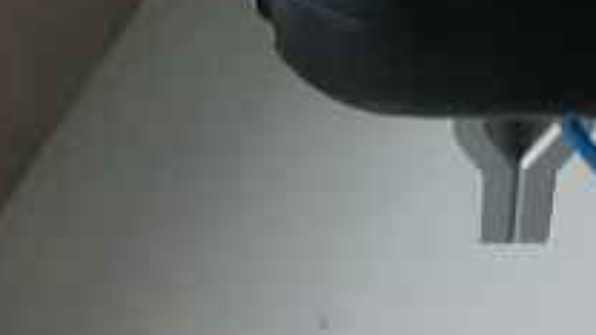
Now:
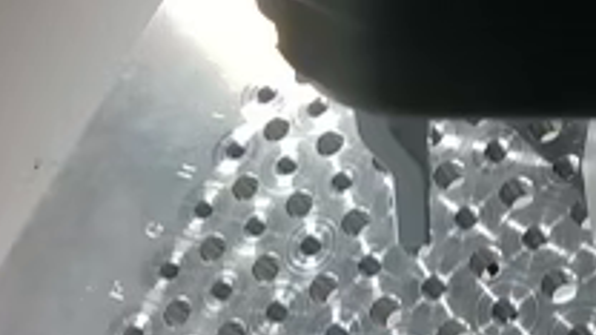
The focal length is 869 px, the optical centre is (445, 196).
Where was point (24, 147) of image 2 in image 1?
[311, 306]
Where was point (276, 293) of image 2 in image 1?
out of view
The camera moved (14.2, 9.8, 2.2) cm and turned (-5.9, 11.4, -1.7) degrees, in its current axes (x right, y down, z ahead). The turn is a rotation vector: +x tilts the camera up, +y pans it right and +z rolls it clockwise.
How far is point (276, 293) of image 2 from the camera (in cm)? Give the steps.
In image 1: out of view, so can't triangulate
Depth by eye ≈ 23.3 cm
